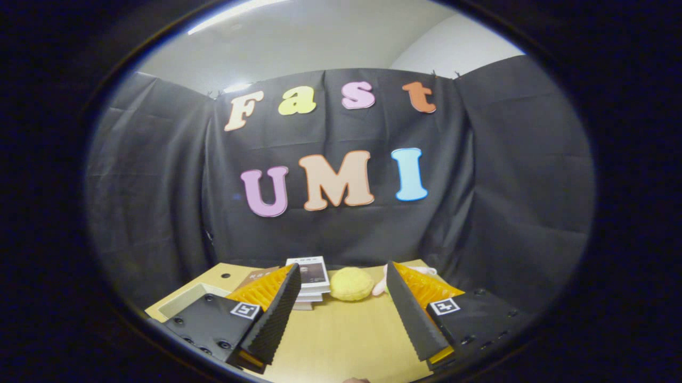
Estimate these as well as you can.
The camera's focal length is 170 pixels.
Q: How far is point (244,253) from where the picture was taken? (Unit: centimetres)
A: about 92.3 centimetres
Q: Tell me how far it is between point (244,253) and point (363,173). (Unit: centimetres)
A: about 91.6 centimetres
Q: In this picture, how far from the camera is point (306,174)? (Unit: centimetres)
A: about 90.5 centimetres
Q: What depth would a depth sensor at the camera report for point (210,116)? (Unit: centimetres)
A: about 83.5 centimetres
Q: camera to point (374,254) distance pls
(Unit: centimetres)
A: about 89.6 centimetres
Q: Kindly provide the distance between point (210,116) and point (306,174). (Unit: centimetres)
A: about 93.6 centimetres
